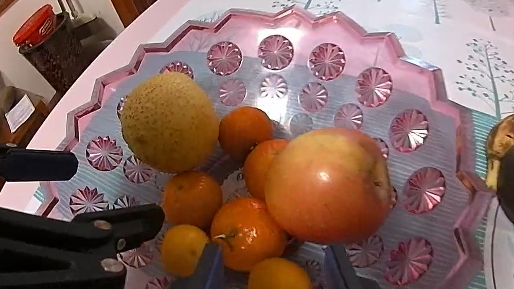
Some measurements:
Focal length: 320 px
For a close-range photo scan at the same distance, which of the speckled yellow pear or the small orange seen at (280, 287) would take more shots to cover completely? the speckled yellow pear
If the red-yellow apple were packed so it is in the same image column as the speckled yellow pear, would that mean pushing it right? no
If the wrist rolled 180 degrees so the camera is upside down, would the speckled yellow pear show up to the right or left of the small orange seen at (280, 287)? right
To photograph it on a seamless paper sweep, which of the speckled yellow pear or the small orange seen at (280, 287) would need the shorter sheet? the small orange
